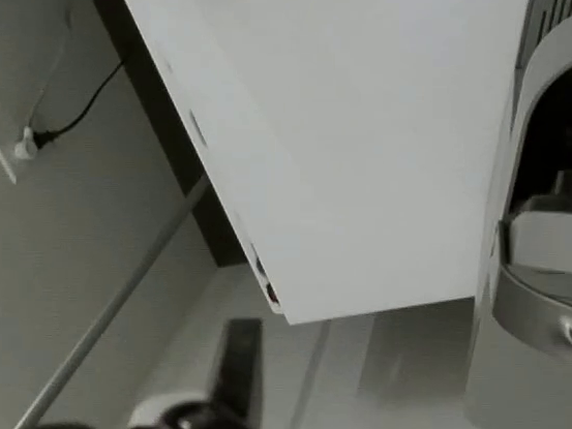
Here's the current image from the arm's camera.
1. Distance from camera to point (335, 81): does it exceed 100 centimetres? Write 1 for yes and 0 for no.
0
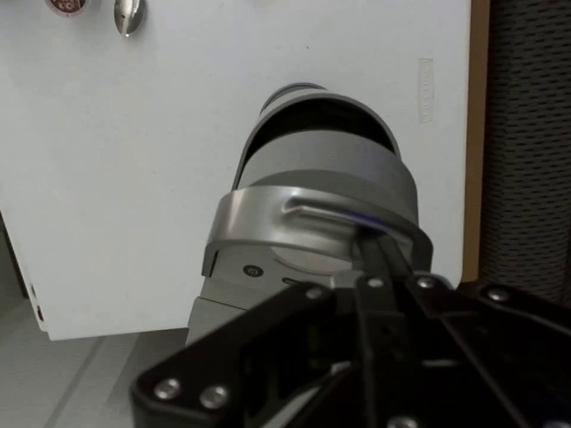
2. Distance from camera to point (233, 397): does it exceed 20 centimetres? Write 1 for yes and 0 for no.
0
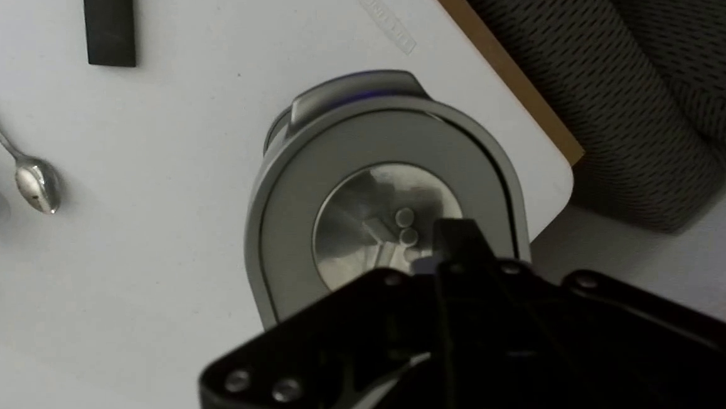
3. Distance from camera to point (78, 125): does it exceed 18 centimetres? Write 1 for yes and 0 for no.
1
